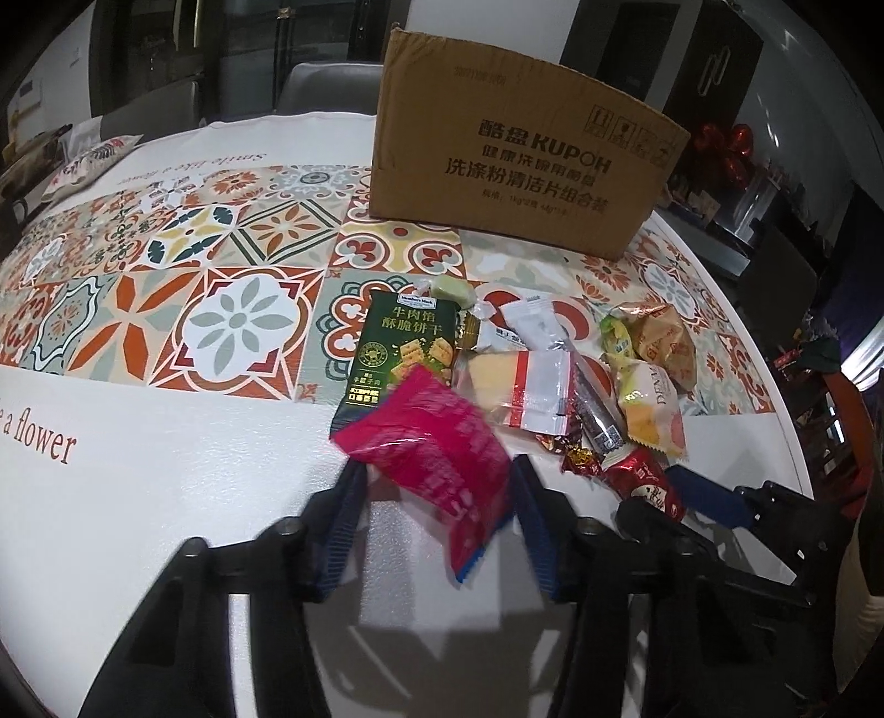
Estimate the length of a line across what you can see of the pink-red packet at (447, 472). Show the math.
Actual size ≈ 6.4 cm
Endpoints: (384, 401), (497, 528)
Size in pixels = √((497 - 384)² + (528 - 401)²) = 170 px
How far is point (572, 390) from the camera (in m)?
0.148
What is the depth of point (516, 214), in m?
0.240
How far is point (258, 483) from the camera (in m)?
0.123
